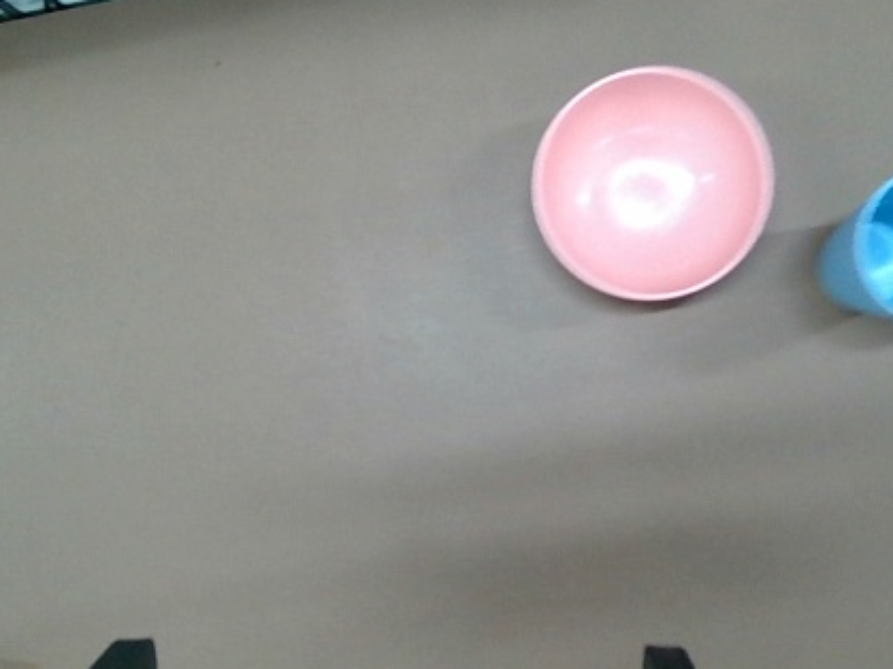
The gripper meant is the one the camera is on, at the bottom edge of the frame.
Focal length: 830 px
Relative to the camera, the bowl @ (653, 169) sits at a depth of 20.5 inches.
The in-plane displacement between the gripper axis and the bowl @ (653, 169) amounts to 5.3 inches right and 5.5 inches up.
